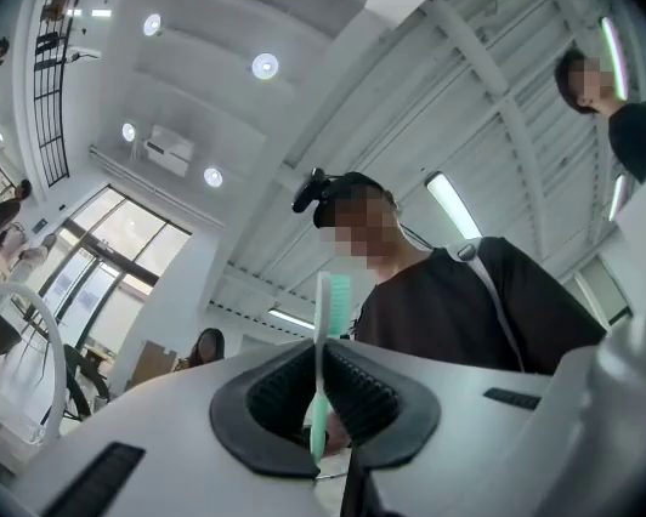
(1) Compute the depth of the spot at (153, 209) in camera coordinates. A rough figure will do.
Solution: ~398 cm.
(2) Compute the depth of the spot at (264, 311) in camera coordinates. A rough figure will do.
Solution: ~397 cm.
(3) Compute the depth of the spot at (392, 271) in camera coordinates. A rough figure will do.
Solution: ~42 cm.
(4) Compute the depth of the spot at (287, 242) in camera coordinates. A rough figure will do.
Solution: ~237 cm.
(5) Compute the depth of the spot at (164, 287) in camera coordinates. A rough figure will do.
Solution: ~336 cm.
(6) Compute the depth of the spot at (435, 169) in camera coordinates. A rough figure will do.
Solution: ~156 cm.
